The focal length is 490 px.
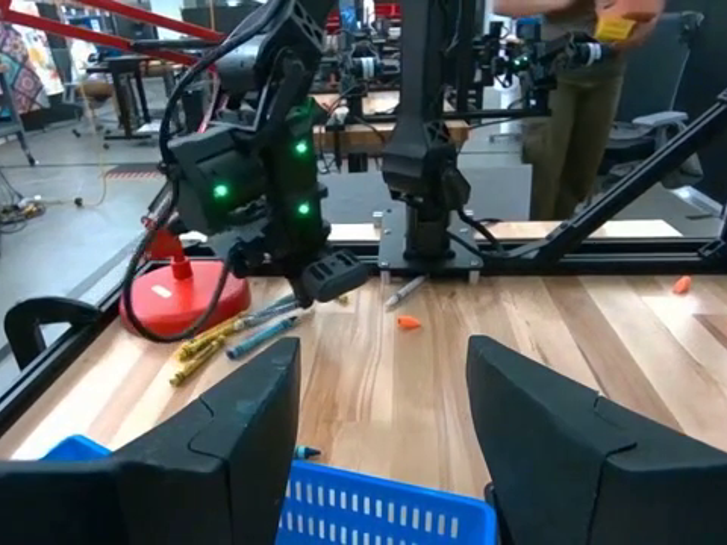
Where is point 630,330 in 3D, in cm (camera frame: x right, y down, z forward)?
(26.8, 5.9, 50.1)

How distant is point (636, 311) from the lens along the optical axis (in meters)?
0.532

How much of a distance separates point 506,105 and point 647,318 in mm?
1496

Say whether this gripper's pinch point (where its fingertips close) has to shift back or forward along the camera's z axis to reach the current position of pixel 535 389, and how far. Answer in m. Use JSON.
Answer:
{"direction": "back", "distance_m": 0.030}

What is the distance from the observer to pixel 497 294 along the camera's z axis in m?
0.574

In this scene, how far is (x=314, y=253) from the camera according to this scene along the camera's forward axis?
0.473 meters

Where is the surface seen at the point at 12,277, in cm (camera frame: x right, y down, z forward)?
(-200.0, 3.0, 269.1)

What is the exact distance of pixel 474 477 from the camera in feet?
1.133

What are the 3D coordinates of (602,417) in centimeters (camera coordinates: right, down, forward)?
(3.4, 2.0, 7.0)

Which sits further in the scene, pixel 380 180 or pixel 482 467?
pixel 380 180

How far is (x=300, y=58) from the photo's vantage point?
38.6 cm

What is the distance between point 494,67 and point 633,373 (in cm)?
165.3

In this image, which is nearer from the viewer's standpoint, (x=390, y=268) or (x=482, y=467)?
(x=482, y=467)

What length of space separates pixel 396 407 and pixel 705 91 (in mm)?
2664

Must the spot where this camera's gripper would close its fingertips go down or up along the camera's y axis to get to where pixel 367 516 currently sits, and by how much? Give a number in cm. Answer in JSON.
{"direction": "down", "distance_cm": 12.1}

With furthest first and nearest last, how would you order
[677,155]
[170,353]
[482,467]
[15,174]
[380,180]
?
[15,174]
[380,180]
[677,155]
[170,353]
[482,467]

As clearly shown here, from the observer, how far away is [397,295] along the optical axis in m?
0.570

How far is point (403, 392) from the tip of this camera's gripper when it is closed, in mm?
332

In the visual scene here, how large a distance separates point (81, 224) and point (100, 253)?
643 millimetres

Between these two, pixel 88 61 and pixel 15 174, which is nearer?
pixel 15 174

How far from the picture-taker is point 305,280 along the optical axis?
17.49 inches

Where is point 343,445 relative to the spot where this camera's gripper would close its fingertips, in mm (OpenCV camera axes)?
(-21, 113, 265)

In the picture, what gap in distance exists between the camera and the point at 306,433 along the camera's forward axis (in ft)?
1.270

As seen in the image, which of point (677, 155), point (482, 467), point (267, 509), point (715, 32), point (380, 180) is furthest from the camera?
point (715, 32)

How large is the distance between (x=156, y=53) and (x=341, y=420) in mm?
400

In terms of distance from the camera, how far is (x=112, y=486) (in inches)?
1.34

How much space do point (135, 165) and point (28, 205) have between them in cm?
146.9
